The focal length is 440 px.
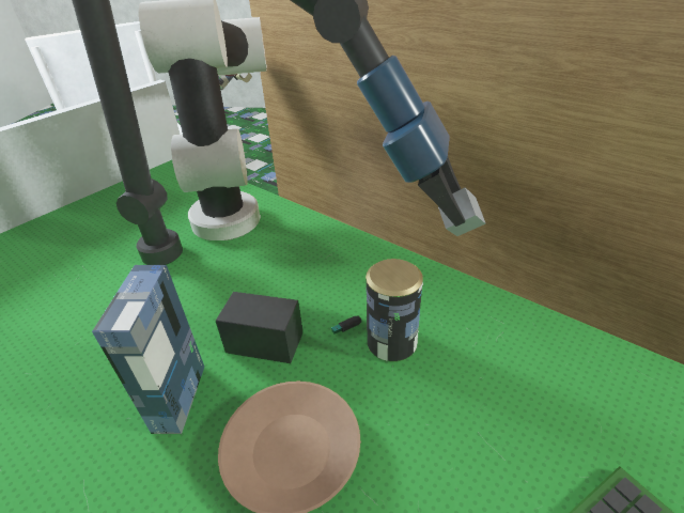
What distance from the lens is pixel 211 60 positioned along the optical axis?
26.40 inches

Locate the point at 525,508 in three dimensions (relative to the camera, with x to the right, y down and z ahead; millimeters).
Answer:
(175, 241, 421)

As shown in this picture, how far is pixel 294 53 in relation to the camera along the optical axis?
109.2 cm

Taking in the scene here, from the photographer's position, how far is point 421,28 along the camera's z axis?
85.3cm

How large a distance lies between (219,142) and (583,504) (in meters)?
0.67

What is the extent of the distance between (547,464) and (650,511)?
88 millimetres

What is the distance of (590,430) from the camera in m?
0.48

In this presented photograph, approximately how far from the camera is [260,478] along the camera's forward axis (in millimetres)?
450

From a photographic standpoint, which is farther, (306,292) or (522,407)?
(306,292)

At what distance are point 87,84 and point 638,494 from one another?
2.13m

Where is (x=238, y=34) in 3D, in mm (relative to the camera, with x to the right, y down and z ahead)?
(-188, -404, 800)

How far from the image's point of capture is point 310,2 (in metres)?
0.48

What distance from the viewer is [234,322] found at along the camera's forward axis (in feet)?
1.78

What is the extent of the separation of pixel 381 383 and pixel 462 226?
230mm

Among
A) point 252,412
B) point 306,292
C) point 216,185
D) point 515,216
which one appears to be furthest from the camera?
point 515,216

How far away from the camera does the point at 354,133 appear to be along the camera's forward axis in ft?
3.60

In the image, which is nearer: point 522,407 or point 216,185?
point 522,407

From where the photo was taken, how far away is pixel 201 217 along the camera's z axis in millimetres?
792

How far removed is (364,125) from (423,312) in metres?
0.59

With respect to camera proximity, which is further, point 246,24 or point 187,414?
point 246,24

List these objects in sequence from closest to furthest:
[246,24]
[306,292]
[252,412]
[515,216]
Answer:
[252,412] → [306,292] → [246,24] → [515,216]

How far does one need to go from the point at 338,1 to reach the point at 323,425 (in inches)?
18.26

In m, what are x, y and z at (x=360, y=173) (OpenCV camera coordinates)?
(0.049, -0.218, 1.155)
